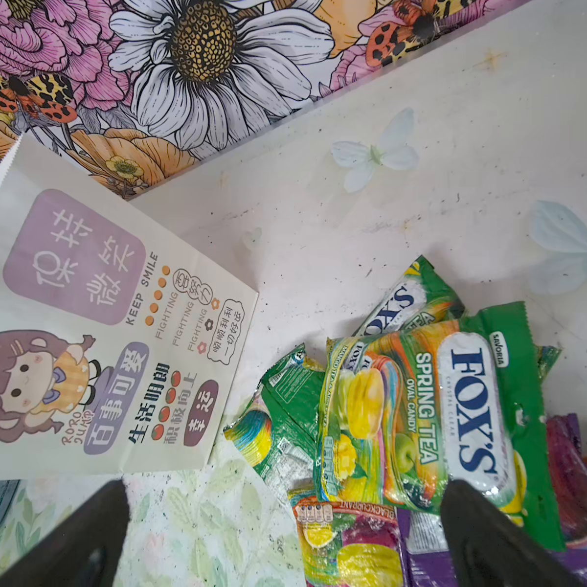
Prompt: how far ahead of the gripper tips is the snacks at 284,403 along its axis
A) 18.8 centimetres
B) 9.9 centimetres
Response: A

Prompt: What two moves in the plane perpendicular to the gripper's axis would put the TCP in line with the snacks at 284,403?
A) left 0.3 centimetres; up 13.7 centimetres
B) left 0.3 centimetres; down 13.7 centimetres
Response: B

